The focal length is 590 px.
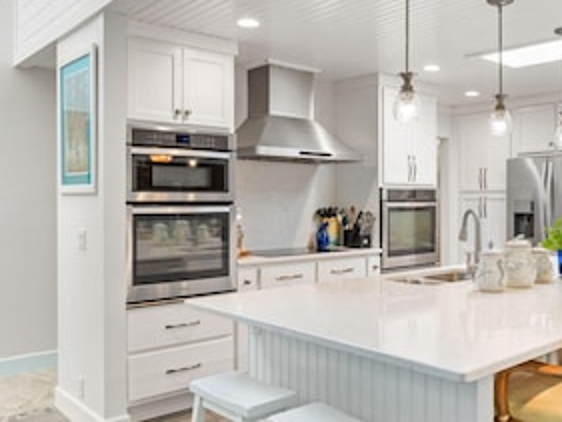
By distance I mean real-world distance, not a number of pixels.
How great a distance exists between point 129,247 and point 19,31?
239cm

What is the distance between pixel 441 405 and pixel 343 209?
3.63m

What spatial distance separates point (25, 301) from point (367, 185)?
9.77 feet

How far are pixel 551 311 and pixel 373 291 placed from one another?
0.88 meters

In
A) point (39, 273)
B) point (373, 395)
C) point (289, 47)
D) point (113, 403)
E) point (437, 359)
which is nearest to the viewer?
point (437, 359)

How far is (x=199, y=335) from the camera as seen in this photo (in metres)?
4.02

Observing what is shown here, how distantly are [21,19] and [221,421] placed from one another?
135 inches

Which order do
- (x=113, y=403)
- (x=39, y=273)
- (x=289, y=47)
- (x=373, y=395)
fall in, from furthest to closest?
1. (x=39, y=273)
2. (x=289, y=47)
3. (x=113, y=403)
4. (x=373, y=395)

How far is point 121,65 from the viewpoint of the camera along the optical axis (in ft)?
12.1

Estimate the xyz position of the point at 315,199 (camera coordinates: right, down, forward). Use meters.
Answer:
(0.34, -0.11, 5.49)

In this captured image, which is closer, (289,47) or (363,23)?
(363,23)

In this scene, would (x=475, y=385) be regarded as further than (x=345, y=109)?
No

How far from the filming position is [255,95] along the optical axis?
4981 millimetres

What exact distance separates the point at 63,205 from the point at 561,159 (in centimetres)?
433

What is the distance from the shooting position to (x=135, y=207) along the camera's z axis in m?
3.76

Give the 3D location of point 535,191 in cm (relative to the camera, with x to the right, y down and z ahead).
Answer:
(254, -20, 558)

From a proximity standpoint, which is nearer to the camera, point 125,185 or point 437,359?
point 437,359

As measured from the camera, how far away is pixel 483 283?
2.73m

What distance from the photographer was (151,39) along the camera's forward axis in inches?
150

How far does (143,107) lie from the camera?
3785 mm

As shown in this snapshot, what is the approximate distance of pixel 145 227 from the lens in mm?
3804

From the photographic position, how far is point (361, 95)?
5.30 meters

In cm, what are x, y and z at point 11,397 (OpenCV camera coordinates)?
(-185, 131, 454)
